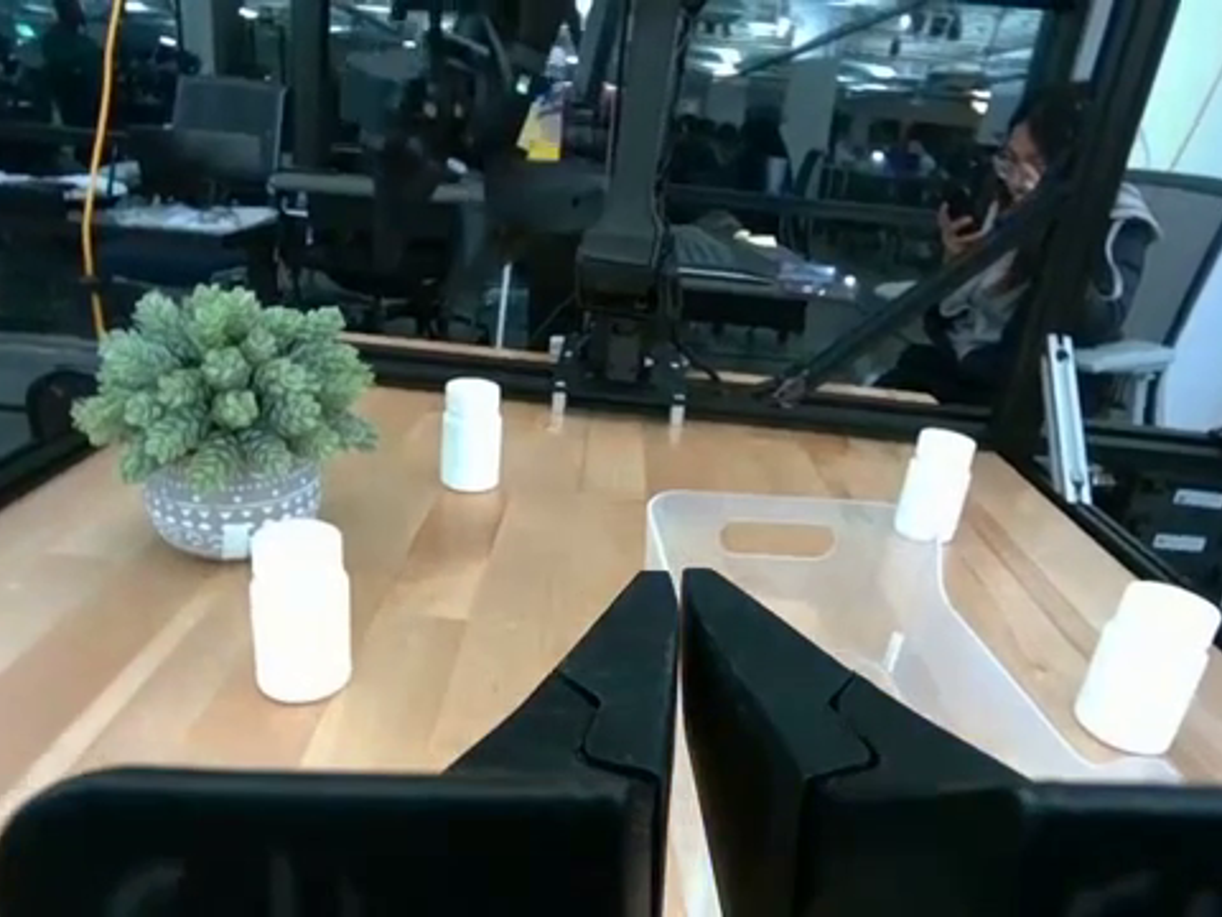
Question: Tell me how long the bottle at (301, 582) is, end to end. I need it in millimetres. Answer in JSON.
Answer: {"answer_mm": 80}

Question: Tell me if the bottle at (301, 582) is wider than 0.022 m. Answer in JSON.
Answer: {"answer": true}

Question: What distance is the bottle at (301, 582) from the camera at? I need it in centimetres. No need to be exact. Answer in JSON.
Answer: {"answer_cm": 34}

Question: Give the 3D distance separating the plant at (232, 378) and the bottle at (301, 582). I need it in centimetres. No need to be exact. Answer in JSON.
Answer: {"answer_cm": 13}

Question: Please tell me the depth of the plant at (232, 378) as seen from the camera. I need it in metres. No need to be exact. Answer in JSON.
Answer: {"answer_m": 0.41}

